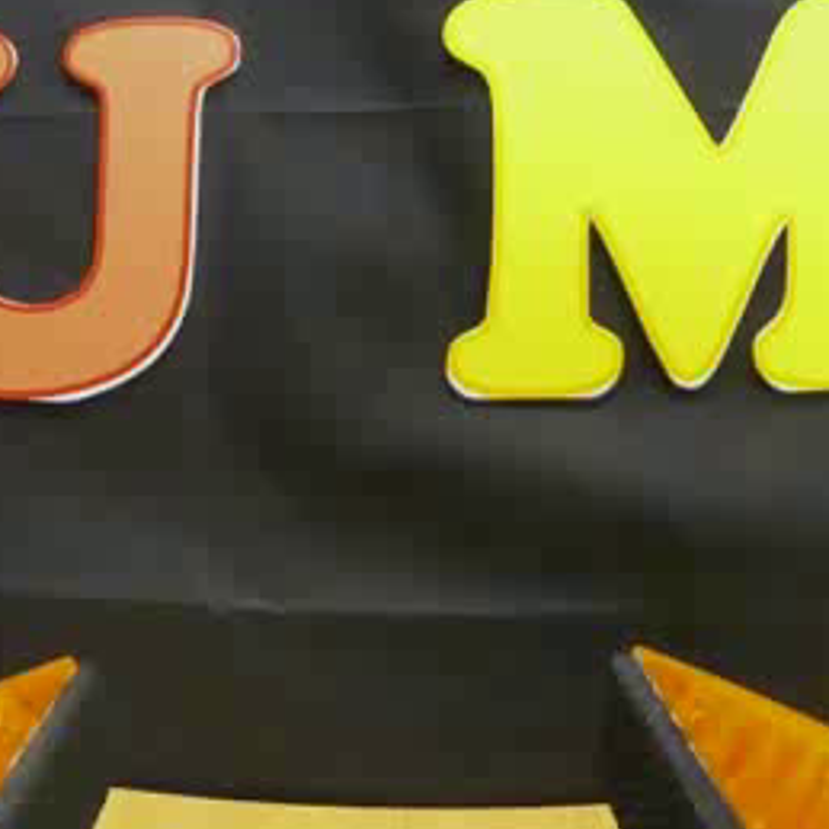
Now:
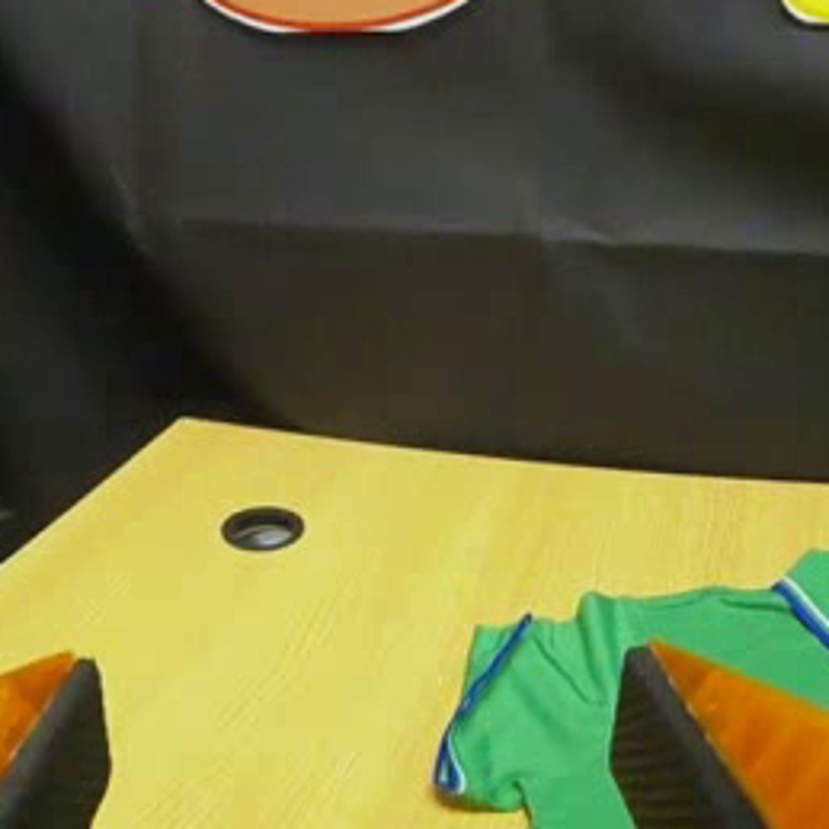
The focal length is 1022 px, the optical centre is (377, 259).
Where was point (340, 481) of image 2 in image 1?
hidden
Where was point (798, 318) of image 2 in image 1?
[468, 674]
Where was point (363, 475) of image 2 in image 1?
hidden
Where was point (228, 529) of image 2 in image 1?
out of view
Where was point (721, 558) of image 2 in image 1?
out of view
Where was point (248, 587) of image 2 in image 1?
out of view
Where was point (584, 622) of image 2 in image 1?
out of view
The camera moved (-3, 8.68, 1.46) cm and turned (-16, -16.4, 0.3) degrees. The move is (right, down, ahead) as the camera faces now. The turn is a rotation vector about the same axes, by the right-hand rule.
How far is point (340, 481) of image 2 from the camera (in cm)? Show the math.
Same point in image 1: hidden, so can't triangulate
Estimated depth ≈ 68.4 cm
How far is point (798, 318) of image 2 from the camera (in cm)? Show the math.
Same point in image 1: (468, 674)
Lens distortion: too large to triangulate
Estimated depth ≈ 62.9 cm
